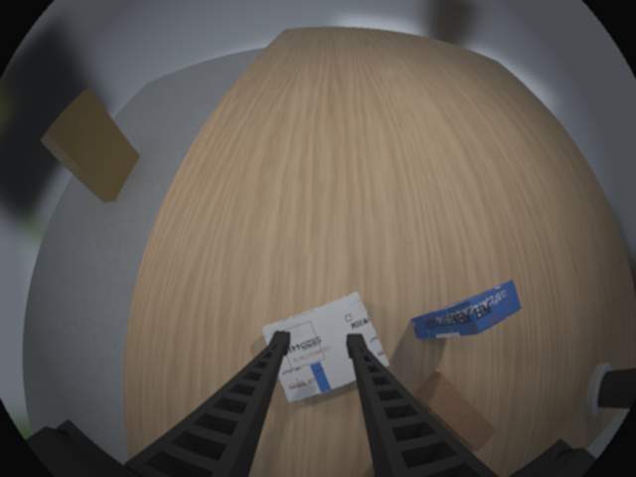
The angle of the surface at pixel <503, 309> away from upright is 90°.
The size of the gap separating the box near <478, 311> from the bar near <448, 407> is 0.036 m.
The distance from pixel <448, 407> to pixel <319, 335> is 0.137 m.
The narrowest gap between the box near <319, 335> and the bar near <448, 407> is 0.044 m.
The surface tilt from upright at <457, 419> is 90°.
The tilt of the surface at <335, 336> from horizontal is 0°.
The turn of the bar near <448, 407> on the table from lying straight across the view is 50°.
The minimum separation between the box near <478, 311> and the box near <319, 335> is 0.036 m.
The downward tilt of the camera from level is 65°.
